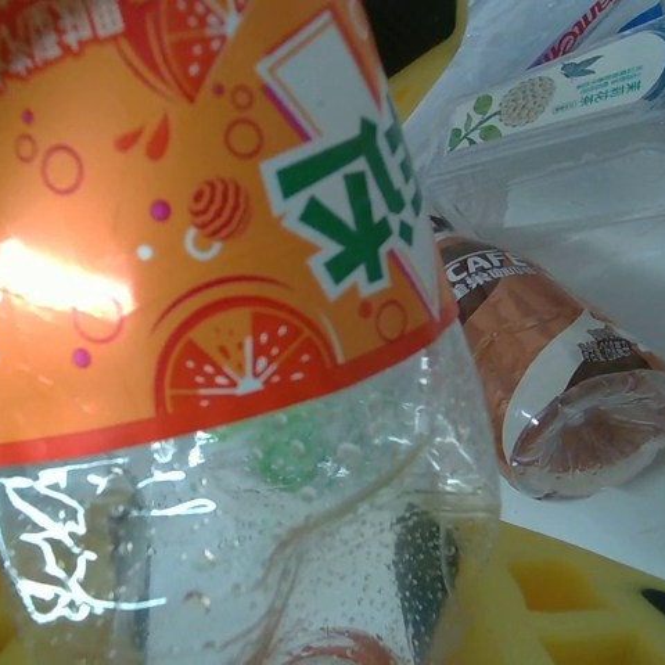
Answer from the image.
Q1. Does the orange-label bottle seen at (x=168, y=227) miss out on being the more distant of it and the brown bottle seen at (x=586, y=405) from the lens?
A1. Yes

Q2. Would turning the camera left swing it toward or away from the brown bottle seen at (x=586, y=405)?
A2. Away from

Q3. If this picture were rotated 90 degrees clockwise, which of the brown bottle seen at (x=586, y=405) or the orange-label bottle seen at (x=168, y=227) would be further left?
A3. The brown bottle

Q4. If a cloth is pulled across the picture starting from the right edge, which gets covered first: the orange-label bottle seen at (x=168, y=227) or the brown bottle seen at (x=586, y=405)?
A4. The brown bottle

